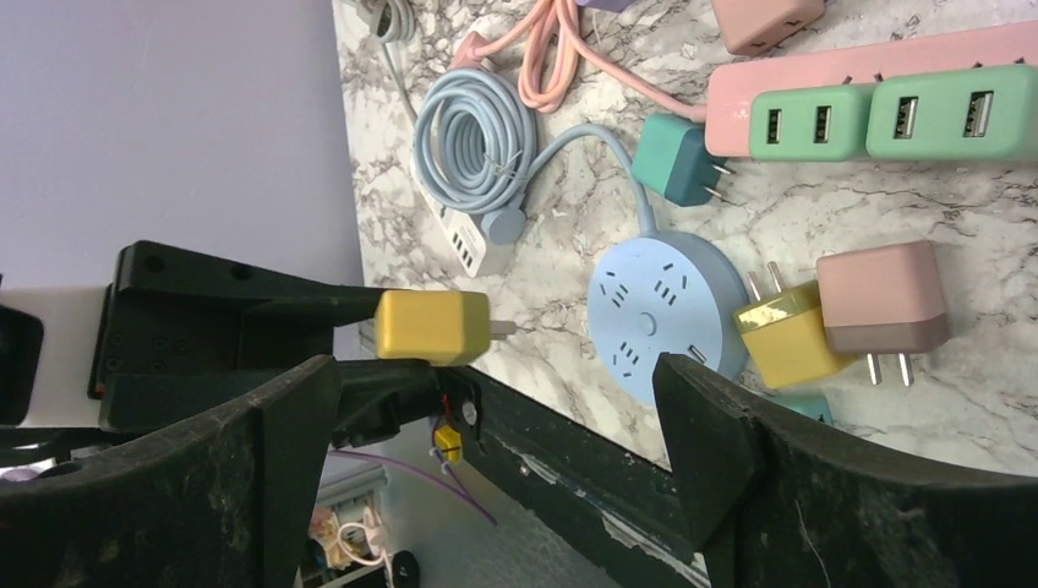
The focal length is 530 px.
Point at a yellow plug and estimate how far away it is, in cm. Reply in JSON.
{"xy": [780, 325], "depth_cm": 26.0}
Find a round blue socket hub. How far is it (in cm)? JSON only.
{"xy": [665, 290], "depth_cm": 31.3}
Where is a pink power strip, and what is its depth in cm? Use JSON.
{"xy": [996, 45], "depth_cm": 17.7}
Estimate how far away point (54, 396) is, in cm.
20.6
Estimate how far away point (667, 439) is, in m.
0.14
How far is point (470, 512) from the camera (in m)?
0.66
